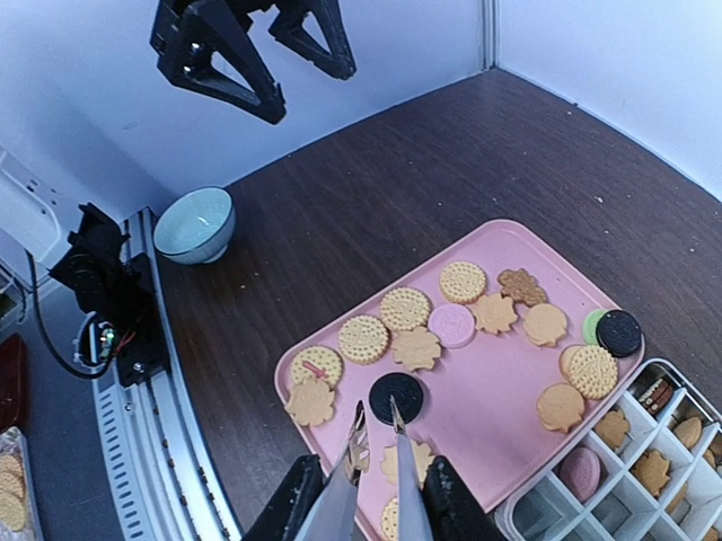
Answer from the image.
The z-distance from the camera to the pale pink round cookie located at (452, 320) is 34.7 cm.
Measured from the camera, the pink tray located at (477, 419) is 29.3 cm away.
The real width of the pale pink round cookie located at (452, 320) is roughly 4.3 cm.
From the lens, the grey divided box located at (543, 512) is about 23.4 cm away.
The direct distance between the pale pink round cookie located at (452, 320) and the grey divided box located at (543, 512) works out to 19.0 cm.
